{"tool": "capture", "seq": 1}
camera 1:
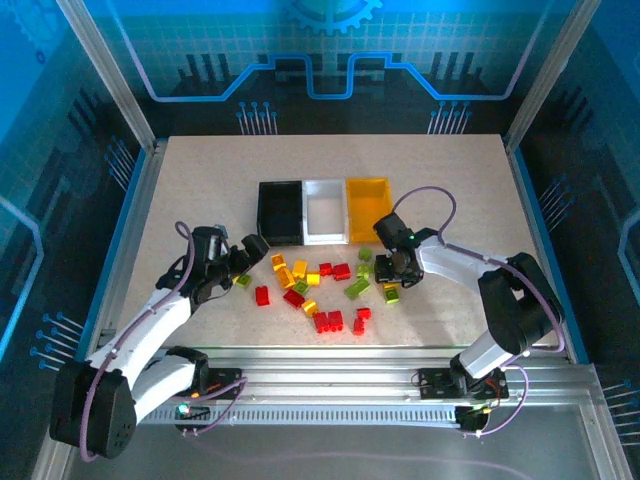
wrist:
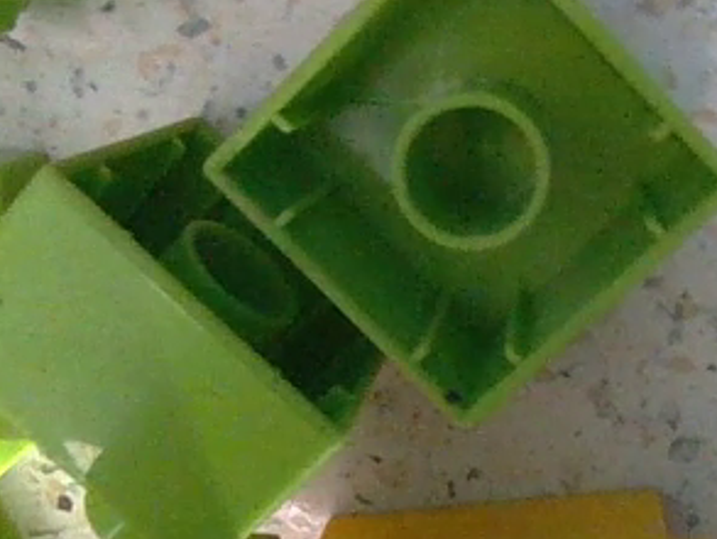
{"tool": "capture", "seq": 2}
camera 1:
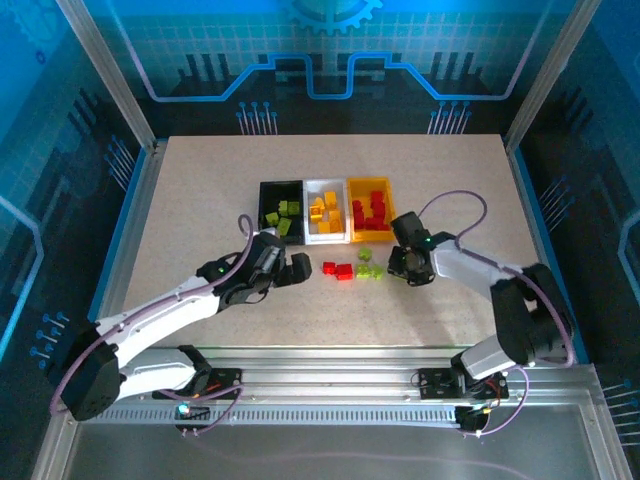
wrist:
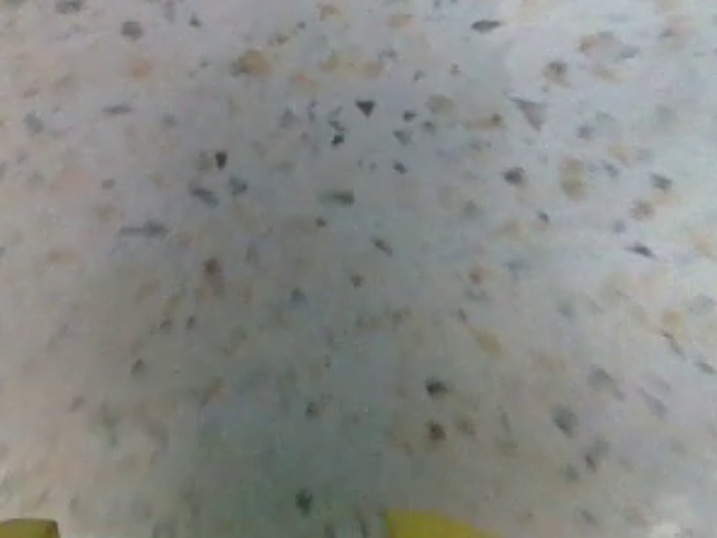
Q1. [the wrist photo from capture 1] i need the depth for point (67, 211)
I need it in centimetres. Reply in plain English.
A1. Roughly 7.6 cm.

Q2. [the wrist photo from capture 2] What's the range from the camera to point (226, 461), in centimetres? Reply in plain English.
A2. Roughly 11.4 cm from the viewpoint.

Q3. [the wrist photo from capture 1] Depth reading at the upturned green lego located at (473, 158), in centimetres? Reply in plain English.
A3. Looks like 9.1 cm.

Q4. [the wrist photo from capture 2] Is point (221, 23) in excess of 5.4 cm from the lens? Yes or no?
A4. Yes.

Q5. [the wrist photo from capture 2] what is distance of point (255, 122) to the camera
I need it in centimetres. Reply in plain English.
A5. Around 10.5 cm.

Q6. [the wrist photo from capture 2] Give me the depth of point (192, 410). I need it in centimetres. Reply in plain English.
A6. 11.3 cm.

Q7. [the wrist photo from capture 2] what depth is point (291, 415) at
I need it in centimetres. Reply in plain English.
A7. The depth is 11.3 cm.

